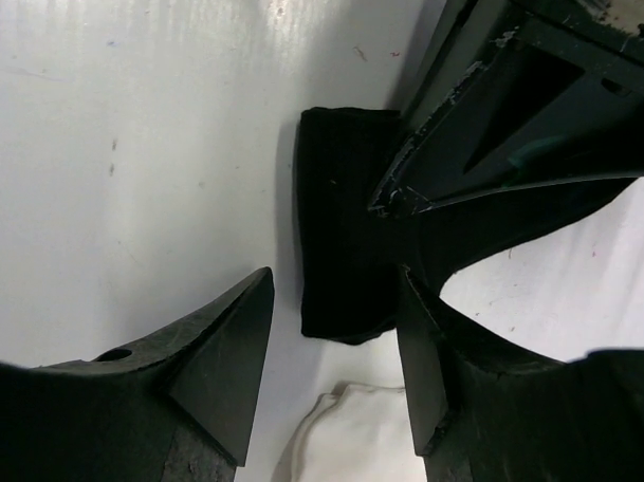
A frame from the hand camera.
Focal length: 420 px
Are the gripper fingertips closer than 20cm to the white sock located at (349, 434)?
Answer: Yep.
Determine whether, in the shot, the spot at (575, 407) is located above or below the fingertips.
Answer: Below.
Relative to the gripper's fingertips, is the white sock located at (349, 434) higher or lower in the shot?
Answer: Lower.
